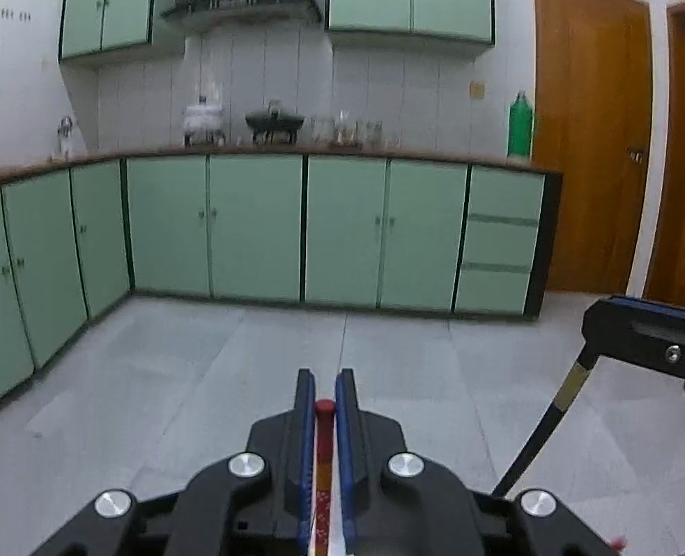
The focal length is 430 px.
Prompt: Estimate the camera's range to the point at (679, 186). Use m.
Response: 2.083 m from the camera.

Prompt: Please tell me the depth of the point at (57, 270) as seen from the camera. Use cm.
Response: It's about 144.7 cm away.

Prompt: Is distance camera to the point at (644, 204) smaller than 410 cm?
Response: Yes.

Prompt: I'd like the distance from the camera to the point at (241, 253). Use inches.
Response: Looks like 80.0 in.

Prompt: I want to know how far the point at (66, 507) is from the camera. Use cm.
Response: The depth is 81.1 cm.

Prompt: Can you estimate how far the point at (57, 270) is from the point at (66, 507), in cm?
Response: About 99.4 cm.

